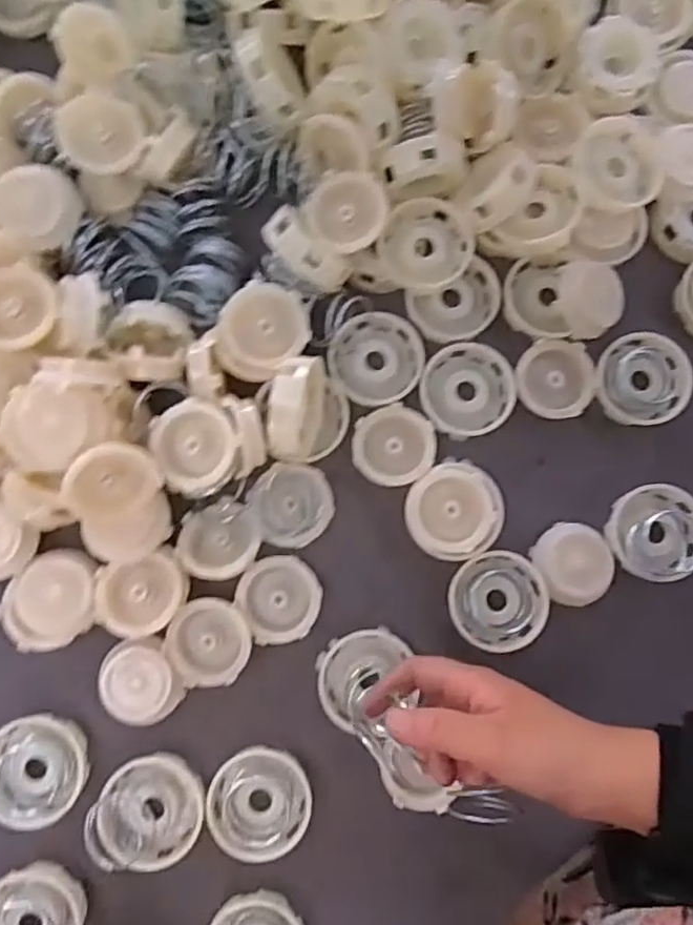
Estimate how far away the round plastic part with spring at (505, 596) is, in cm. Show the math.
Opposite edges: (498, 550), (498, 654)
True size ≈ 6.8 cm
Size in the image = 654 − 550 = 104 px
Focal length ≈ 680 px
Depth = focal length × true size ÷ size in the image = 680 × 6.8 ÷ 104 = 44.5 cm
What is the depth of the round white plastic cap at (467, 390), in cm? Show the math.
Opposite edges: (419, 390), (516, 390)
True size ≈ 6.5 cm
Size in the image = 516 − 419 = 97 px
Depth = focal length × true size ÷ size in the image = 680 × 6.5 ÷ 97 = 45.6 cm
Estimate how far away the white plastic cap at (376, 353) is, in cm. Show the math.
Opposite edges: (326, 359), (425, 359)
True size ≈ 6.6 cm
Size in the image = 425 − 326 = 99 px
Depth = focal length × true size ÷ size in the image = 680 × 6.6 ÷ 99 = 45.3 cm
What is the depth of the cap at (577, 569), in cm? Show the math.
Opposite edges: (529, 557), (614, 557)
True size ≈ 5.6 cm
Size in the image = 614 − 529 = 85 px
Depth = focal length × true size ÷ size in the image = 680 × 5.6 ÷ 85 = 44.8 cm
